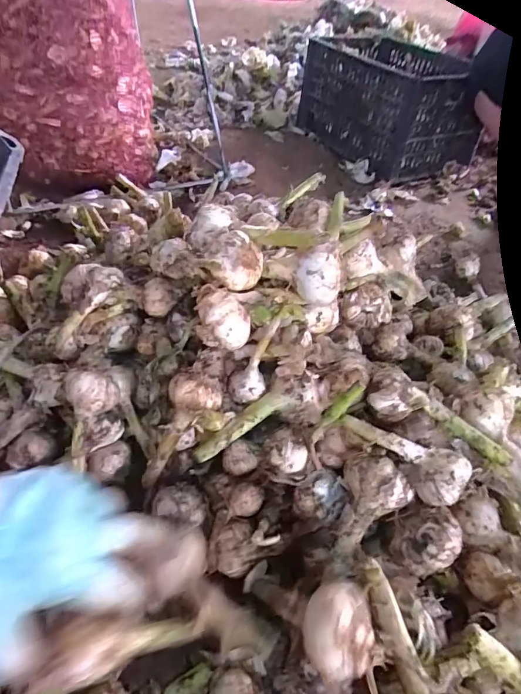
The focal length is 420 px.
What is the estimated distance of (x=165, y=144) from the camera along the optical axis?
1.08 m

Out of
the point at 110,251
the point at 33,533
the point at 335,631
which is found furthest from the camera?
the point at 110,251

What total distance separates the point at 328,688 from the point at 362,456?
0.542 feet

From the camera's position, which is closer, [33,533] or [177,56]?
[33,533]

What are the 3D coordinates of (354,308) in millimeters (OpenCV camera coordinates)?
(108, -44, 481)

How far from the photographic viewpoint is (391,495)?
33.1 centimetres

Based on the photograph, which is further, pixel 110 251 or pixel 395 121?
pixel 395 121

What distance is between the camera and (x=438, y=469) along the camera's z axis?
327 millimetres

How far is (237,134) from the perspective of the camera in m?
1.17

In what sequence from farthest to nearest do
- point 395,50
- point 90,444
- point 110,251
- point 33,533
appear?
point 395,50, point 110,251, point 90,444, point 33,533

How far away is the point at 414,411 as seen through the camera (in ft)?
1.23

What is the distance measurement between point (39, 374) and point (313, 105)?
1.06m

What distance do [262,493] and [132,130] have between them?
800 mm

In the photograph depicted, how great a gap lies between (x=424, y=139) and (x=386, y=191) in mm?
181

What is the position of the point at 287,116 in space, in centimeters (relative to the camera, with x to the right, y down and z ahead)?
(8.1, -68.2, 122.8)

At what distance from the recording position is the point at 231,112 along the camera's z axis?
1.22m

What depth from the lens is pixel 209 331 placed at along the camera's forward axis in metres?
0.35

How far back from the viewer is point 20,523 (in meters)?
0.22

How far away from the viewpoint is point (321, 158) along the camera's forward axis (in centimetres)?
107.7

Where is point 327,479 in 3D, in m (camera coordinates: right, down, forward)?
(0.058, 0.115, 0.361)

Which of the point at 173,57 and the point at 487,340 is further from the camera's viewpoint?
the point at 173,57

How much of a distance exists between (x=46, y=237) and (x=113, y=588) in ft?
2.26

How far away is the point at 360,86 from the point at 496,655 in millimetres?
1114
